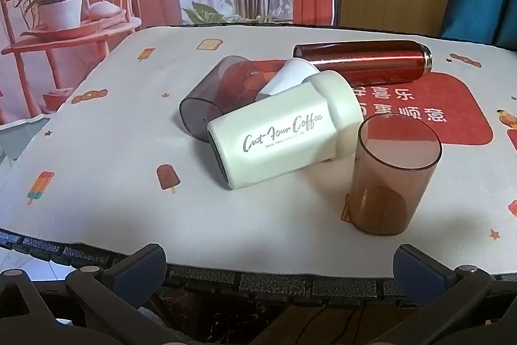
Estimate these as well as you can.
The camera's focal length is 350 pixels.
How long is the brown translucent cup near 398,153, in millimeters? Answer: 106 millimeters
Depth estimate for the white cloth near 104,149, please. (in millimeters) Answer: 390 millimeters
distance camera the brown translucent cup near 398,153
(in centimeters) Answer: 27.7 centimeters
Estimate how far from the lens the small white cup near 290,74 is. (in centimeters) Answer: 39.6 centimeters
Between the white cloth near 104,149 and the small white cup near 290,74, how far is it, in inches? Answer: 9.5 inches
